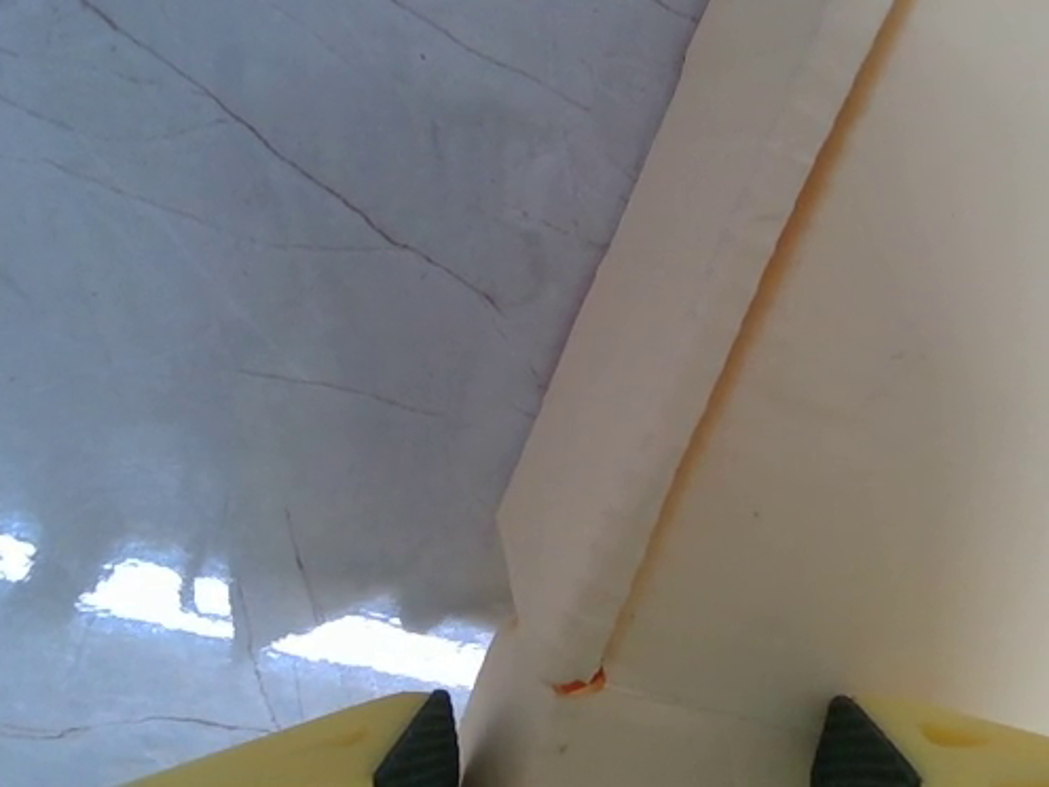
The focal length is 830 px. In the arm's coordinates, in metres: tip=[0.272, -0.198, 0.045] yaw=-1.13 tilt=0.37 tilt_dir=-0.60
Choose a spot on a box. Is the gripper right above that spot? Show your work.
Box: at (1026, 335)
Where the gripper would land: (642, 736)
Error right in the image ≈ 0.043 m
Error up in the image ≈ 0.044 m
Image right, in the arm's axes = (cos(yaw), sin(yaw)) = (cos(-1.13), sin(-1.13)) = (0.427, -0.904)
Image up, in the arm's axes = (-sin(yaw), cos(yaw)) = (0.904, 0.427)
Move = error right × image right + error up × image up = 0.043 × (0.427, -0.904) + 0.044 × (0.904, 0.427) = (0.058, -0.020) m
Goal = tip + move = (0.272, -0.198) + (0.058, -0.020) = (0.330, -0.218) m
Distance to move = √(0.058² + (-0.020)²) = 0.061 m
Lined up (within 0.02 m)? 0.061 ≥ 0.02, so no
